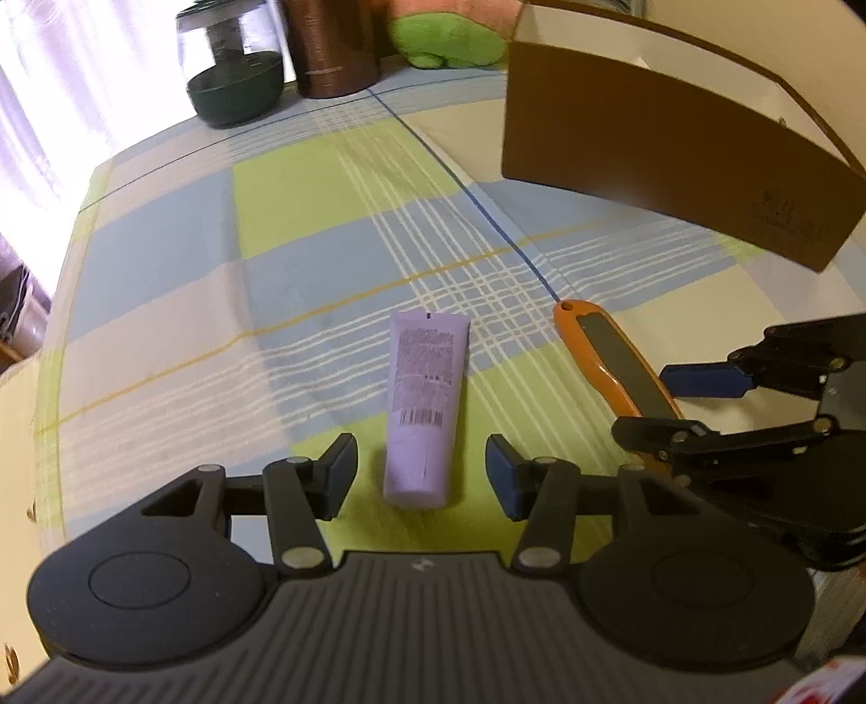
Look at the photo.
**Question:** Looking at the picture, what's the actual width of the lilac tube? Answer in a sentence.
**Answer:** A grasp on the lilac tube requires a jaw opening of about 3.3 cm.

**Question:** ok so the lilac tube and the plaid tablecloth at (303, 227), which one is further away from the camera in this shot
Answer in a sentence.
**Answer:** From the camera's viewpoint, the farther of the lilac tube and the plaid tablecloth is the plaid tablecloth.

